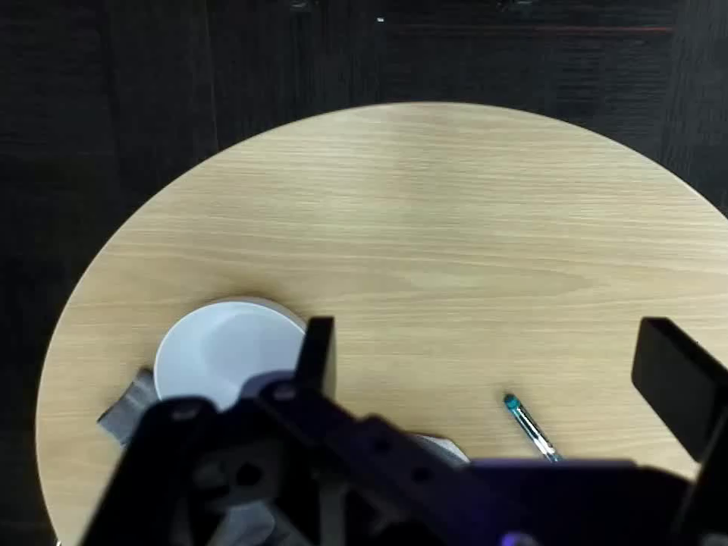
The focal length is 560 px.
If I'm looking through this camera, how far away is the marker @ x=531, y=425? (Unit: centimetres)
63.0 cm
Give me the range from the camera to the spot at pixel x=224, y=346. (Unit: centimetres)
60.8 cm
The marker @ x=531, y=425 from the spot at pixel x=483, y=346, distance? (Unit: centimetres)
11.3 cm
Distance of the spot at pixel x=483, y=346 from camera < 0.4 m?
nope
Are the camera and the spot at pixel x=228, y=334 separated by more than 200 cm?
nope
